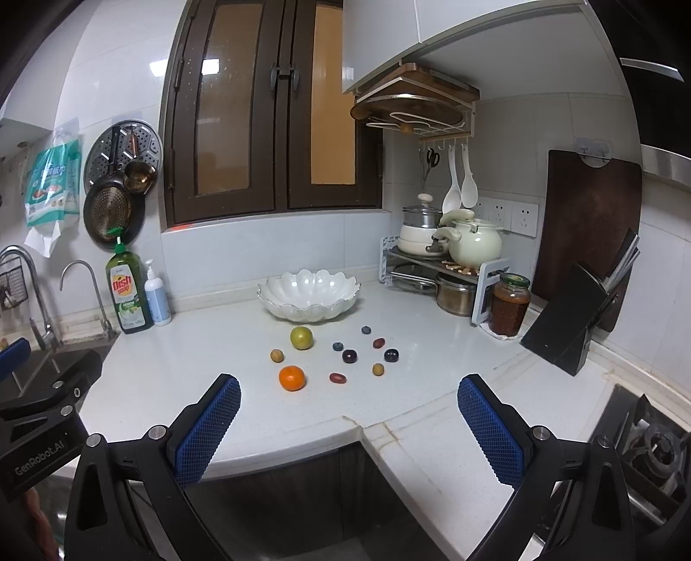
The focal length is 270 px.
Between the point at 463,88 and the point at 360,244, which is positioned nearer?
the point at 463,88

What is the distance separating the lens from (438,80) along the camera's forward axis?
1.471 feet

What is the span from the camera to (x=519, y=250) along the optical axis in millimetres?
645

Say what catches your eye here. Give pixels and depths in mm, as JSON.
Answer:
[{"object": "orange", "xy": [293, 378], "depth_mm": 430}, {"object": "bench", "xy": [194, 358], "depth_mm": 502}, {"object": "small dark berries", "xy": [350, 355], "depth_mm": 511}, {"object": "empty bowl", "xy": [309, 297], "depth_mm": 809}]

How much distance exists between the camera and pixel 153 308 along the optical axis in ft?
1.972

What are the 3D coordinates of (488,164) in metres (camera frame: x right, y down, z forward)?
(0.428, -0.407, 0.666)

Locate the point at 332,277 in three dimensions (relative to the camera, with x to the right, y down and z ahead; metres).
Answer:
(-0.053, -0.060, 0.835)

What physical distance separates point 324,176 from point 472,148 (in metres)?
0.516

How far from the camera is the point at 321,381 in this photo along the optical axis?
46.2 cm

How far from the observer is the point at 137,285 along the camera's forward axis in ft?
1.843

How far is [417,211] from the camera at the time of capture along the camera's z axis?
0.760 metres

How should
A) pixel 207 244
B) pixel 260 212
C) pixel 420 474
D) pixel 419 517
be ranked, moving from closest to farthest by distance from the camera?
pixel 419 517 → pixel 420 474 → pixel 207 244 → pixel 260 212

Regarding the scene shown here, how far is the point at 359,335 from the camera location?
616mm

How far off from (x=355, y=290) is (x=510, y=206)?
0.521m

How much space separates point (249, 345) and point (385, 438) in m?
0.366

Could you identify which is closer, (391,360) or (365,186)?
(391,360)

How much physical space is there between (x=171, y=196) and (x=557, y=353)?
3.710 ft

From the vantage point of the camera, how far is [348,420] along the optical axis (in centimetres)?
37.6
